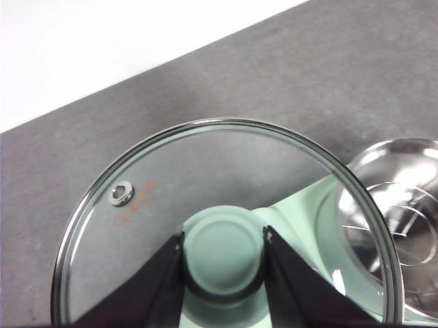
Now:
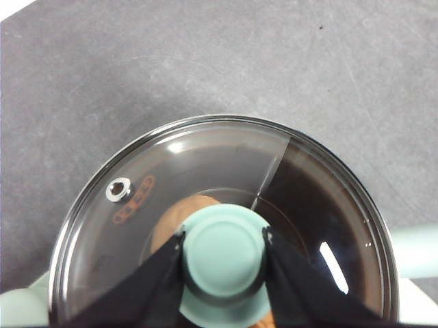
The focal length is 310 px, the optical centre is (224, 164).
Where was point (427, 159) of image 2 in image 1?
out of view
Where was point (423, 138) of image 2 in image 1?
out of view
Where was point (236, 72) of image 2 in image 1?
[392, 107]
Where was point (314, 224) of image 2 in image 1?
out of view
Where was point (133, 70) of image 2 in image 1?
[313, 90]
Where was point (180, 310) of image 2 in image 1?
moved
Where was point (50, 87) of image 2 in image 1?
[253, 91]
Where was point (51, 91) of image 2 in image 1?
[254, 94]
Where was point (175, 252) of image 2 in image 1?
on the gripper
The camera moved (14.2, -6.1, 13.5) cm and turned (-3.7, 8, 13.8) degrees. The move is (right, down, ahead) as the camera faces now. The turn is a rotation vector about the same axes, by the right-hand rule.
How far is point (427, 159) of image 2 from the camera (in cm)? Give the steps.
Match in image 1: out of view, so can't triangulate
Depth by eye ≈ 32.1 cm
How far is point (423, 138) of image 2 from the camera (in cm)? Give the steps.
Match in image 1: out of view, so can't triangulate
Depth by eye ≈ 33.0 cm
